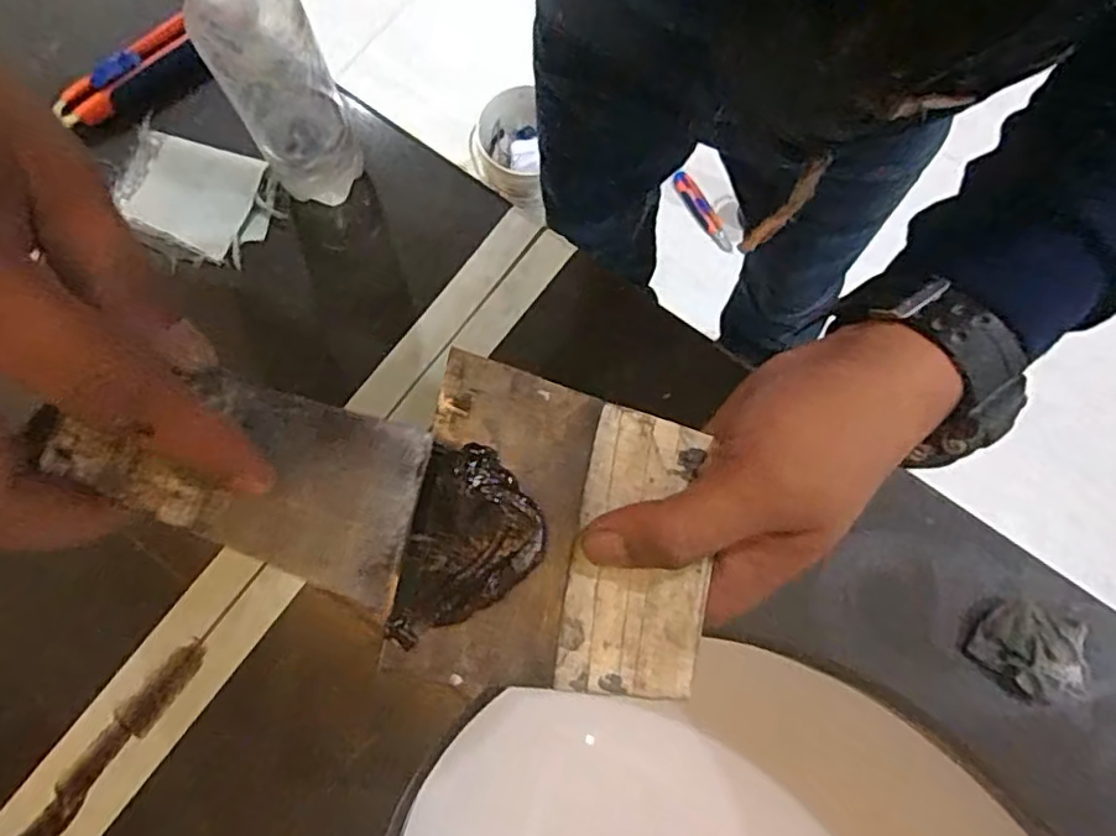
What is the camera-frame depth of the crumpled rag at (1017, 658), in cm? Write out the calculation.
Edges: (959, 649), (1086, 649)
Physical size parallel to the image plane ≈ 7.2 cm
Size in pixels = 1086 − 959 = 127 px
Focal length ≈ 700 px
Depth = focal length × physical size / size in pixels = 700 × 7.2 / 127 = 39.7 cm
